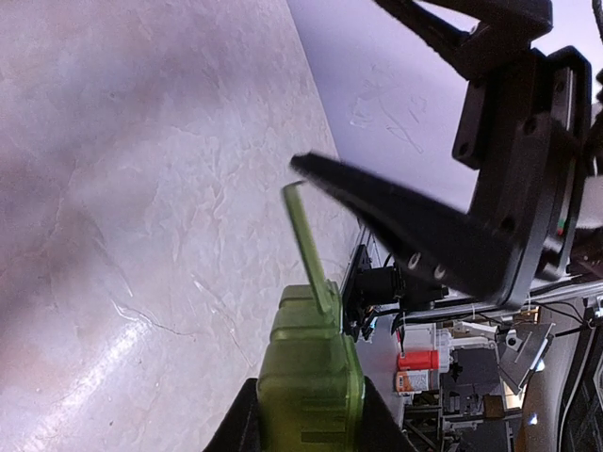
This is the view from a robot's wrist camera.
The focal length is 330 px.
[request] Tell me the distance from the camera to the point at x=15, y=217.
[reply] Roughly 108 millimetres.
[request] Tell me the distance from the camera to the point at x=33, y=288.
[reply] Roughly 111 millimetres.
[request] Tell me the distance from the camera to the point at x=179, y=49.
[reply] Roughly 227 millimetres.
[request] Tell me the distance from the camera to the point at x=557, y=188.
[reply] Roughly 91 millimetres.
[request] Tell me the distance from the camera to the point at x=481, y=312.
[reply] Roughly 714 millimetres.
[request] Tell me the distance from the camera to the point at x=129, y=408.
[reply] Roughly 143 millimetres.
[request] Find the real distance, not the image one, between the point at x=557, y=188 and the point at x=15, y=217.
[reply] Estimated: 215 millimetres.
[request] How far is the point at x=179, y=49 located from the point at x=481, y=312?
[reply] I'd say 803 millimetres.
